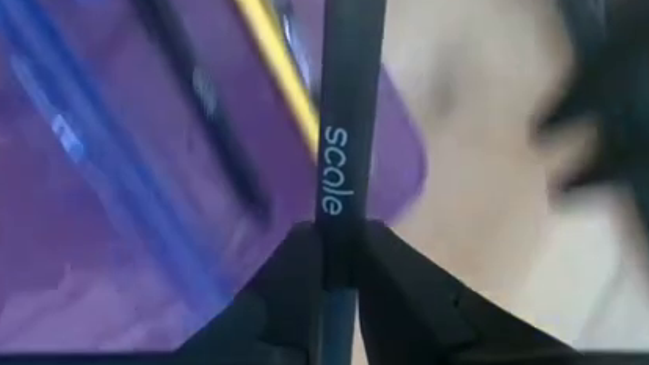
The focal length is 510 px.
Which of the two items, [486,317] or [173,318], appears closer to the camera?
[486,317]

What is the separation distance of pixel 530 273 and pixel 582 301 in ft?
0.269

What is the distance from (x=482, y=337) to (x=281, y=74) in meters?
0.198

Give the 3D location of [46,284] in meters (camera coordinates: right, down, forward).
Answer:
(-0.101, 0.037, 0.178)

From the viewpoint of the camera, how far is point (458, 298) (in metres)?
0.075

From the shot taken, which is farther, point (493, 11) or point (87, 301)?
point (493, 11)

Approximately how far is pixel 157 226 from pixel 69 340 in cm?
5.3

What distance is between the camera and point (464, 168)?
1.154 feet

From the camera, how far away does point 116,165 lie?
0.196 metres

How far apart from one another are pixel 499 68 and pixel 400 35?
4.08 inches

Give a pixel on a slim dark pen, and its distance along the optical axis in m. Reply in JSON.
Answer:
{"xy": [350, 60], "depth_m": 0.080}

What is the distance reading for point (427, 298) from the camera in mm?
74

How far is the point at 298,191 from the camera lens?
252mm

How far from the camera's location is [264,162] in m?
0.242

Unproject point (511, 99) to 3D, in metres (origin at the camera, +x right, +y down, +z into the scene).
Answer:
(0.140, -0.063, 0.393)

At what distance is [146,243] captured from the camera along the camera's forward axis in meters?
0.202

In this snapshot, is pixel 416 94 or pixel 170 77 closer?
pixel 170 77

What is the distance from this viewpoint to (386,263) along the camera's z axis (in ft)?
0.282
